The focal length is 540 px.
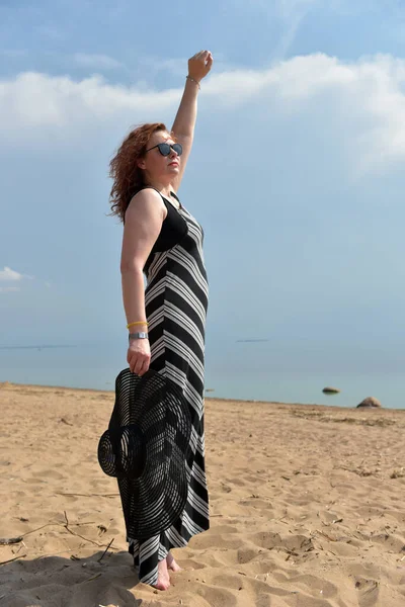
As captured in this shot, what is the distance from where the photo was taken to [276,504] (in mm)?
4320

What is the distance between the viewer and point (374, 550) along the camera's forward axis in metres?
3.17

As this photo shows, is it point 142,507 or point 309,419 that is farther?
point 309,419

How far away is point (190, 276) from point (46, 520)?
2124 millimetres

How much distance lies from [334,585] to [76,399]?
12477 mm

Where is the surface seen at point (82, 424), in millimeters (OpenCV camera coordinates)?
(-1938, 1955, 8758)

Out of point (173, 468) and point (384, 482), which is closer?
point (173, 468)

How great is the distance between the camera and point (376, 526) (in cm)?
373

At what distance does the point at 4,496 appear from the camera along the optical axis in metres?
4.16

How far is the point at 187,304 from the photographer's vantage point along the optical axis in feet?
8.54

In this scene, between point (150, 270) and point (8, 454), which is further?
point (8, 454)

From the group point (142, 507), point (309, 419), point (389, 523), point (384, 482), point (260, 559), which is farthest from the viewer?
point (309, 419)

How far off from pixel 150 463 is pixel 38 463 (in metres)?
3.52

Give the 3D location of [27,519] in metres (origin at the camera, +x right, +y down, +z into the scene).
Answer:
(-1.17, 1.45, 3.63)

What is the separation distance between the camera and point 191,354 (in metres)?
2.60

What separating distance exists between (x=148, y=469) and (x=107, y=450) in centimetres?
20

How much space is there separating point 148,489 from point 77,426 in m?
6.45

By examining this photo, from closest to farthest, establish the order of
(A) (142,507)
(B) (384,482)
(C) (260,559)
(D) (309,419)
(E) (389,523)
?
1. (A) (142,507)
2. (C) (260,559)
3. (E) (389,523)
4. (B) (384,482)
5. (D) (309,419)

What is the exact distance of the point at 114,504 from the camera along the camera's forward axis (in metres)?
4.14

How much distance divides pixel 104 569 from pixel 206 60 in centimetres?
293

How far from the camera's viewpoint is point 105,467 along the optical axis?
239 cm

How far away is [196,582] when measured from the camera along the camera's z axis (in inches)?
104

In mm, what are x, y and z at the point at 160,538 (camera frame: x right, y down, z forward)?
(-195, 1091, 2512)
